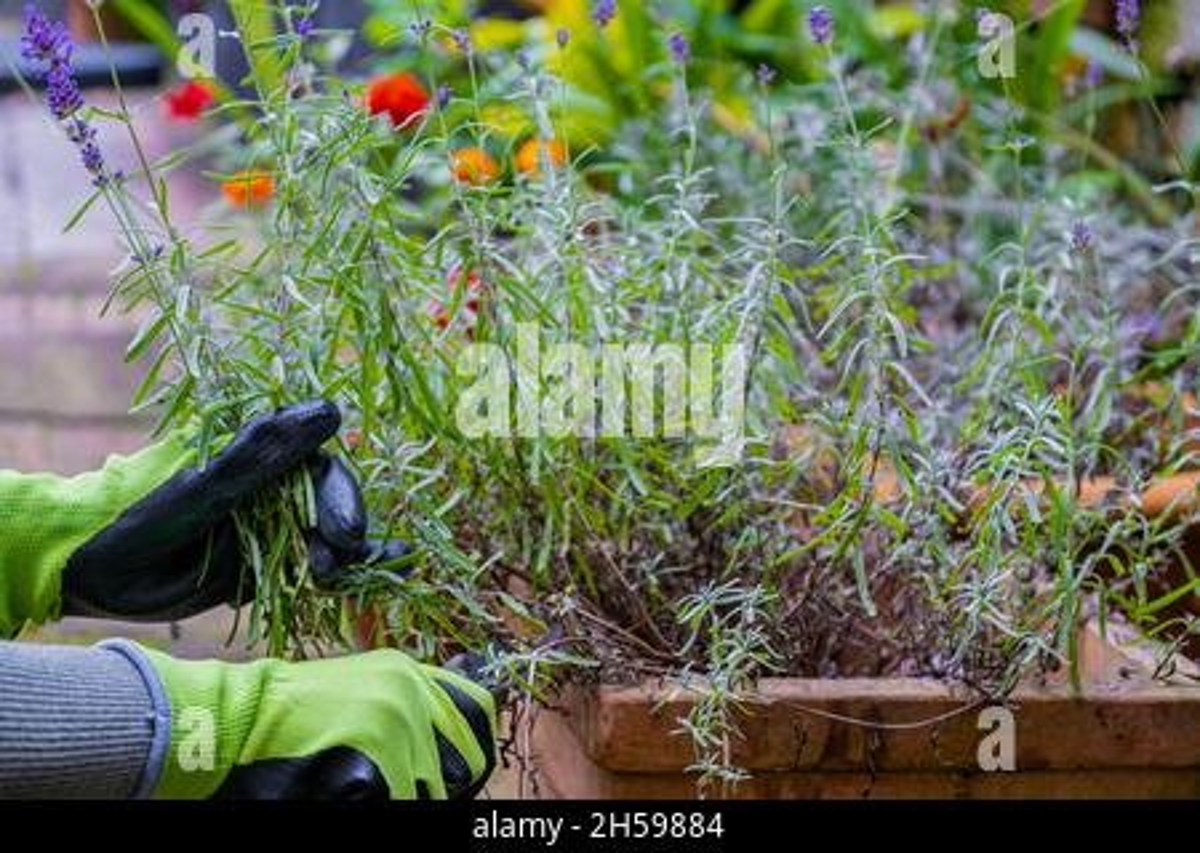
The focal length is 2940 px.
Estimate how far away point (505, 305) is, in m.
1.231
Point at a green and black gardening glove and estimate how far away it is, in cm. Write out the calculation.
Pixel: (316, 729)
Opposite edges: (158, 723), (494, 737)
Apparent size = √((494 − 158)² + (737 − 723)²) = 336 px
Real size ≈ 12.5 cm
Depth = focal length × real size / apparent size = 2940 × 12.5 / 336 = 109.4 cm
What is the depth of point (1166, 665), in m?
1.264
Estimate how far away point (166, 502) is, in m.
1.160
